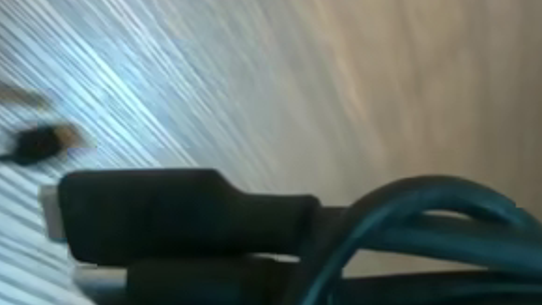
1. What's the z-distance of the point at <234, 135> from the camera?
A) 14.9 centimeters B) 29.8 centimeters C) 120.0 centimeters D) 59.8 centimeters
B
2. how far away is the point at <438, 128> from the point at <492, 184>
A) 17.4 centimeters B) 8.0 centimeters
A
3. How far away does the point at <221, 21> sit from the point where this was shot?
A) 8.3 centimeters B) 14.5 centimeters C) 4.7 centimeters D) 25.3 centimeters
D
